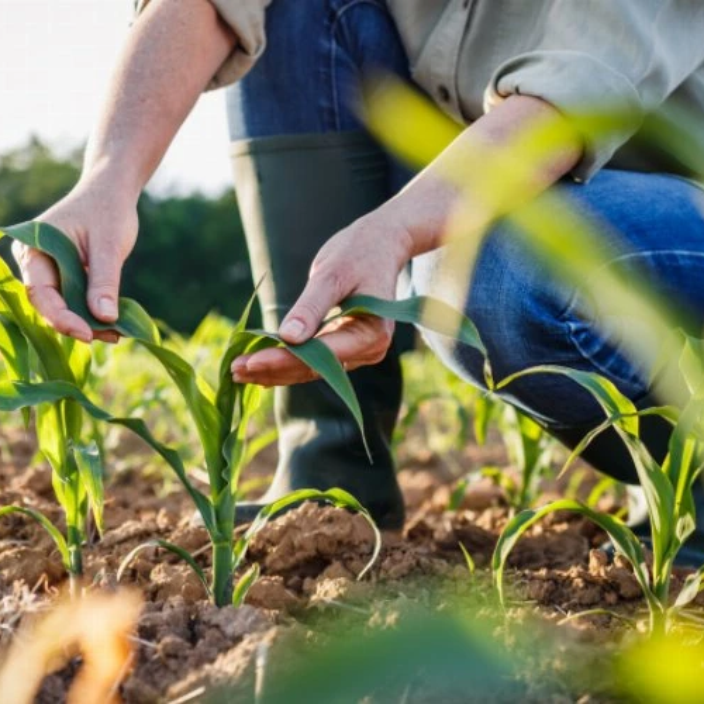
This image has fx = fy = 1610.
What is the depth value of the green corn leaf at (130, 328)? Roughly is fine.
1.2 m.
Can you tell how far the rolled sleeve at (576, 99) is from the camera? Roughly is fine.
1.3 m.
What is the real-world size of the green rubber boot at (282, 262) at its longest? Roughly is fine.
0.4 m.
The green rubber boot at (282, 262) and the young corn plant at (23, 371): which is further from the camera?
The green rubber boot.
